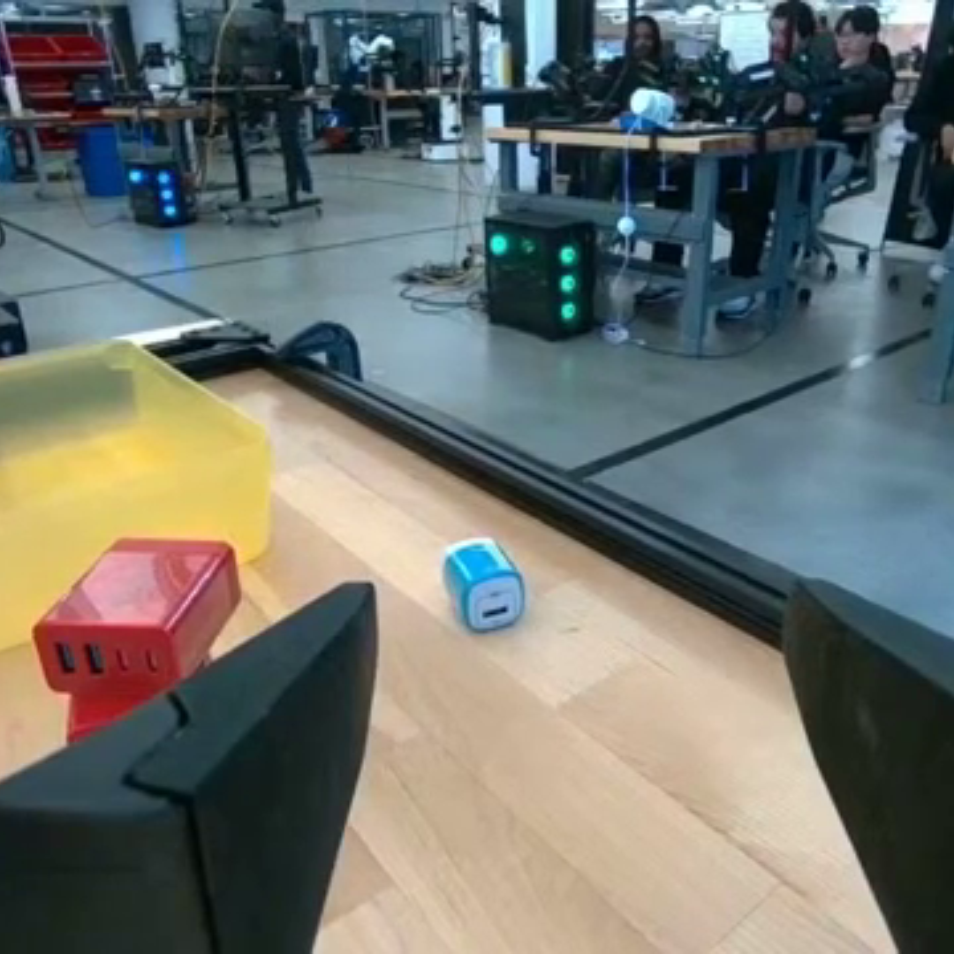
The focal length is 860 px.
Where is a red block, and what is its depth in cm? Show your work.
Position in the image: (128, 632)
Opposite edges: (72, 696), (214, 542)
Apparent span = √((214 - 72)² + (696 - 542)²) = 209 px
Real span ≈ 6.7 cm
Distance from the camera = focal length × real span / apparent span = 860 × 6.7 / 209 = 27.6 cm
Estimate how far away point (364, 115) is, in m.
5.630
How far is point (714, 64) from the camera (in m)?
3.370
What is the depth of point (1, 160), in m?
5.025
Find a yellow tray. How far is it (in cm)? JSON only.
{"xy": [11, 462], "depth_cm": 57.9}
